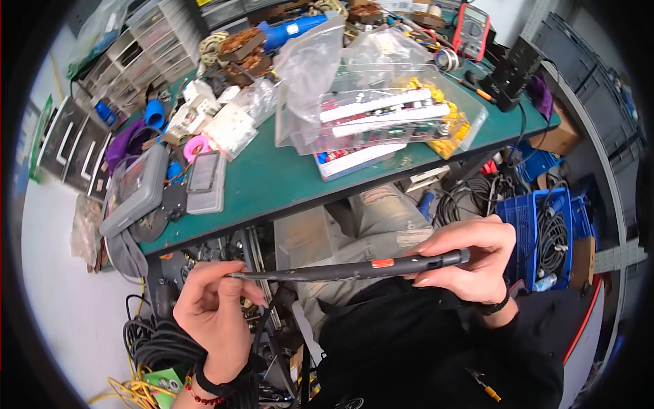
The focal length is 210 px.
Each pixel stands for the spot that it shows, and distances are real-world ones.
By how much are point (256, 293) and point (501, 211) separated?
1277 millimetres

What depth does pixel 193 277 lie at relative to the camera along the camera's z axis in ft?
0.436

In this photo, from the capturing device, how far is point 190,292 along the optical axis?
0.129 meters

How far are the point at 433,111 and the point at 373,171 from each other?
12.3 centimetres

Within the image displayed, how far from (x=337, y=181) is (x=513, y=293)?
38.27 inches

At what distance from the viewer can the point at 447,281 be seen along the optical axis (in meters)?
0.133

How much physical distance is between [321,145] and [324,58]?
0.102m

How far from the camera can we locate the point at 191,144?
307 millimetres

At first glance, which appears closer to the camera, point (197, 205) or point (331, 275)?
point (331, 275)

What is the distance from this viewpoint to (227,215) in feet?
0.944

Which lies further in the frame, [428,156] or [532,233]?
[532,233]

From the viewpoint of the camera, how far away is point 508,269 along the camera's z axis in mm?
792

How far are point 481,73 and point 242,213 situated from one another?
2.040 ft

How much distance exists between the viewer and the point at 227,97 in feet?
1.124

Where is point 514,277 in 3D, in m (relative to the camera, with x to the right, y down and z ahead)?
(0.960, 0.412, 0.740)

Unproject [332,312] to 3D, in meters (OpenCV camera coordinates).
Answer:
(-0.002, 0.229, 0.385)

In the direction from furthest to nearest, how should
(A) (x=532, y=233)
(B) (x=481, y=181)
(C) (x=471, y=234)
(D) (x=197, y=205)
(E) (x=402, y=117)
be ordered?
(B) (x=481, y=181) → (A) (x=532, y=233) → (D) (x=197, y=205) → (E) (x=402, y=117) → (C) (x=471, y=234)

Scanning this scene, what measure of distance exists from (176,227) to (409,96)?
1.329 feet

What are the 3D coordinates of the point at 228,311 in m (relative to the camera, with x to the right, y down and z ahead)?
(-0.090, 0.096, 0.146)

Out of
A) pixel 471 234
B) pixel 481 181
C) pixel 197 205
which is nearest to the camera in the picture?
pixel 471 234

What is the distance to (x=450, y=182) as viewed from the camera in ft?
3.371

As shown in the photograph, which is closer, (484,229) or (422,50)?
(484,229)

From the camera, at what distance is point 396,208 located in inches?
19.90
